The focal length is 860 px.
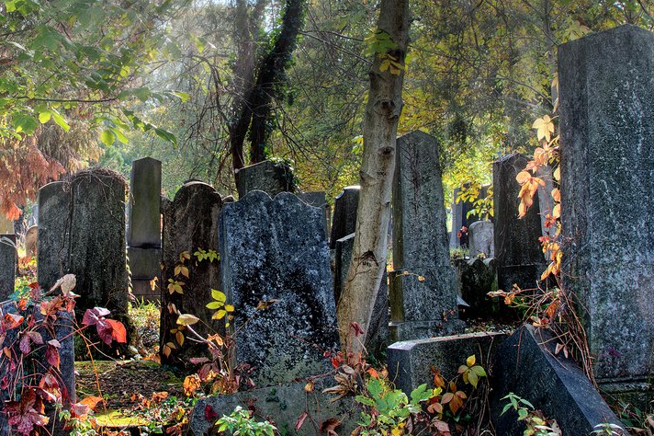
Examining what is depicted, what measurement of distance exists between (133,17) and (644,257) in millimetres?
4105

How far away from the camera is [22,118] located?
550 cm

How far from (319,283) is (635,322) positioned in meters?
1.53

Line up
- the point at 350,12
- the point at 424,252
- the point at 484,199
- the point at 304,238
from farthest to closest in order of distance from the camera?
1. the point at 484,199
2. the point at 350,12
3. the point at 424,252
4. the point at 304,238

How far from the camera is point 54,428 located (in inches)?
139

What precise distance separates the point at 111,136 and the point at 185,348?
7.11 feet

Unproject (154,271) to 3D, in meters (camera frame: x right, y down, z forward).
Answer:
(-1.93, 0.60, 9.62)

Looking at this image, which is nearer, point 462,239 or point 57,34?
point 57,34

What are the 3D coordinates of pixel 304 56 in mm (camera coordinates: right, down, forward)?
(-389, -2731, 14527)

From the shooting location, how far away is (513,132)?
18.1m

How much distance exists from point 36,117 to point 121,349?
2947mm

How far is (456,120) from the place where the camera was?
15.4 meters

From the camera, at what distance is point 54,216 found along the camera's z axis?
8206 mm

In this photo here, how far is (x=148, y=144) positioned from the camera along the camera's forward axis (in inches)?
1290

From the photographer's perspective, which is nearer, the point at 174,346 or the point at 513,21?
the point at 174,346

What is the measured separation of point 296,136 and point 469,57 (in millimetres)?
3198

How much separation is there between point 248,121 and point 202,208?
547 cm

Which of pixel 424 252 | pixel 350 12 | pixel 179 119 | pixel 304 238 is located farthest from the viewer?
pixel 179 119

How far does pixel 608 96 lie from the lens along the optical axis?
450cm

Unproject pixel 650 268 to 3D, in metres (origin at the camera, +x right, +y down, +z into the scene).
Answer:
(1.56, 0.23, 4.58)

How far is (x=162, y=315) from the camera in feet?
26.6

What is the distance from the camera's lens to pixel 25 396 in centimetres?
341

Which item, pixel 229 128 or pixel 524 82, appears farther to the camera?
pixel 524 82
